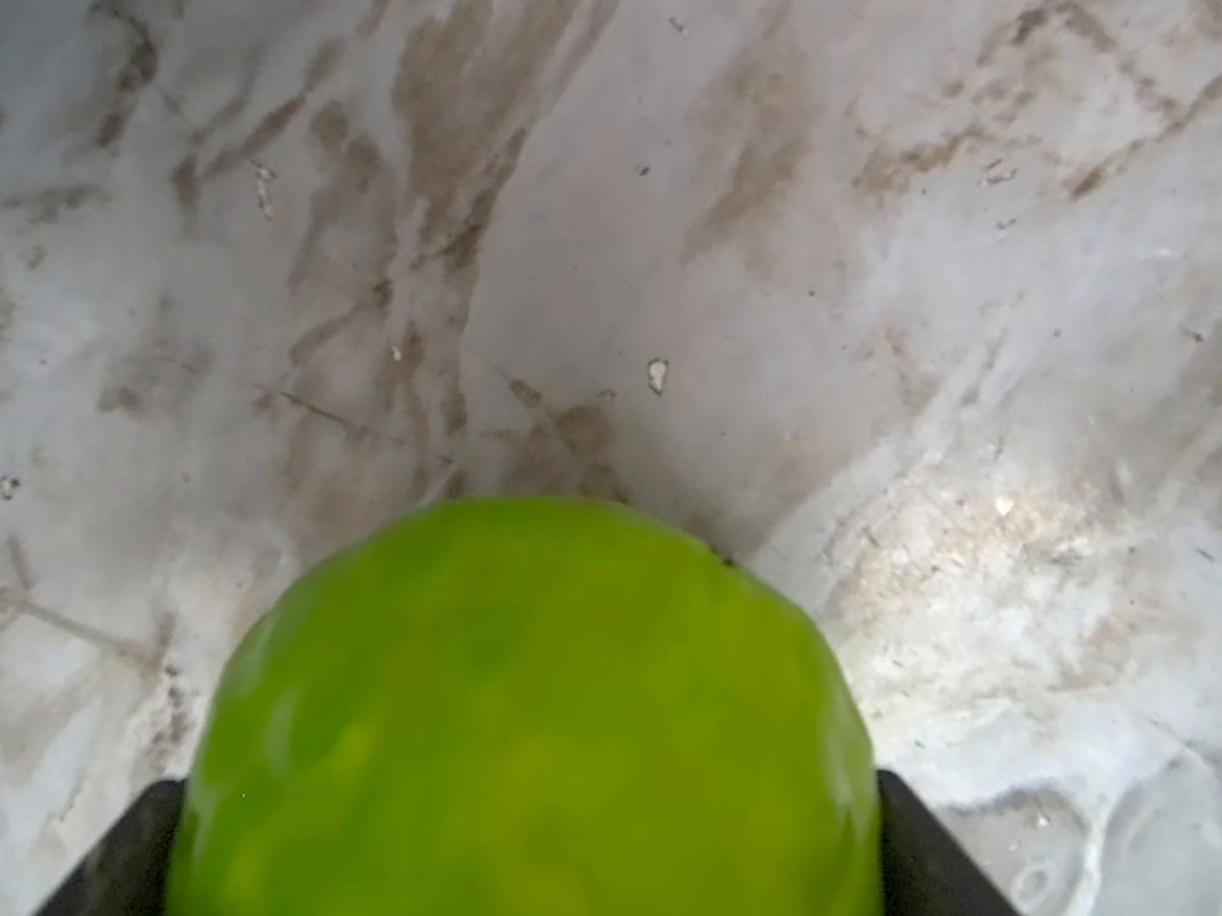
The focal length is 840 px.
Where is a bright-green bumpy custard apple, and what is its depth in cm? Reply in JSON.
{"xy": [535, 817], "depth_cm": 6.5}
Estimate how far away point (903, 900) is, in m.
0.08
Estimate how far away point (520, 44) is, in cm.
10.7
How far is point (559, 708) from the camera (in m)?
0.07
